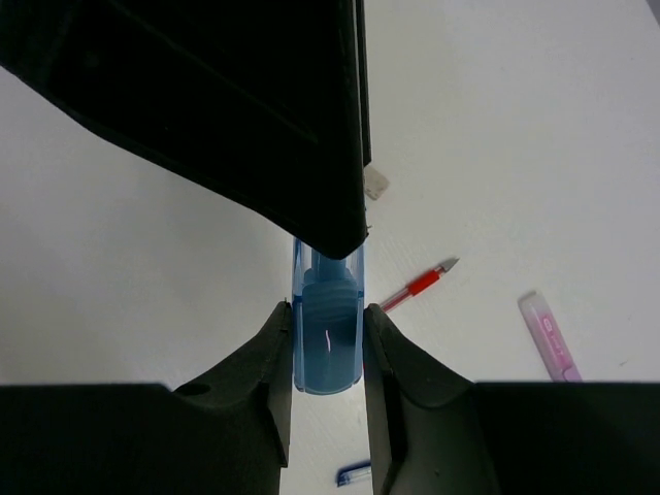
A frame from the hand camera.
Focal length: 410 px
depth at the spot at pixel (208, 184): 9.3 centimeters
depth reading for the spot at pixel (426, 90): 37.0 centimeters
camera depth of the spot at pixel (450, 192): 37.2 centimeters
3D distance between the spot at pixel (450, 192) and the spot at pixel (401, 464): 33.6 centimeters
